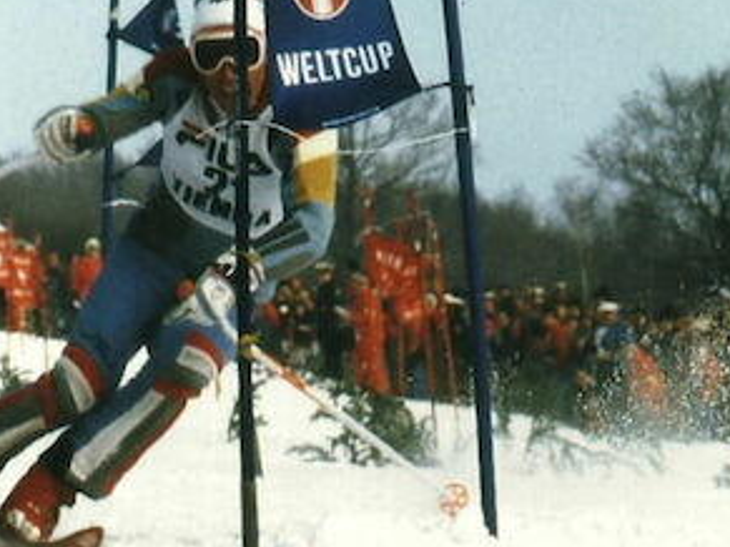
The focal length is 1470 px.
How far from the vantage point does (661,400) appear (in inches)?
408

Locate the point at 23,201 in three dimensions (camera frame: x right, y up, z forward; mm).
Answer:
(-6310, 1323, 26889)

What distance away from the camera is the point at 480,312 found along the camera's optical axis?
17.0ft

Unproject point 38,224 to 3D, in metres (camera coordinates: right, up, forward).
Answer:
(-5.86, 0.88, 26.12)

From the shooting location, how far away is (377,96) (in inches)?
186

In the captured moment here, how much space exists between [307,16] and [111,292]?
1.22m

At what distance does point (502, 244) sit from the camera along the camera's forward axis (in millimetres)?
34521

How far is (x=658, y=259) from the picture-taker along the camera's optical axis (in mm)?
31744

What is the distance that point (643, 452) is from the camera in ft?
28.2

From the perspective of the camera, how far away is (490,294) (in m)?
17.4

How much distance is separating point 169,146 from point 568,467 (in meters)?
4.01

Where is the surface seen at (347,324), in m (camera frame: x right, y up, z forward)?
(-0.19, -0.55, 15.61)

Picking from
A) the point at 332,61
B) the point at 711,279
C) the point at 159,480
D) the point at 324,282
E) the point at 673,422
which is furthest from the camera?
the point at 711,279

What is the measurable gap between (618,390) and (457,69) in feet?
22.5

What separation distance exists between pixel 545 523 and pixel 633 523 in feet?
1.04

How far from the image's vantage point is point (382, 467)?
27.3ft

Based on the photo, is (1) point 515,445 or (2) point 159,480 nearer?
(2) point 159,480

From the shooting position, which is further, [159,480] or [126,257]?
[159,480]

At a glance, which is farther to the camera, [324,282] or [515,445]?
[324,282]

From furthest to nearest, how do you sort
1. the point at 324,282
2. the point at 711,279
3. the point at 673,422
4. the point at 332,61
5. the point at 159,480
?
the point at 711,279
the point at 324,282
the point at 673,422
the point at 159,480
the point at 332,61

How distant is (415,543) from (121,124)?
1.79 meters

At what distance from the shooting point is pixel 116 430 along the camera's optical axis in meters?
4.87

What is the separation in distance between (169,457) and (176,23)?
263cm
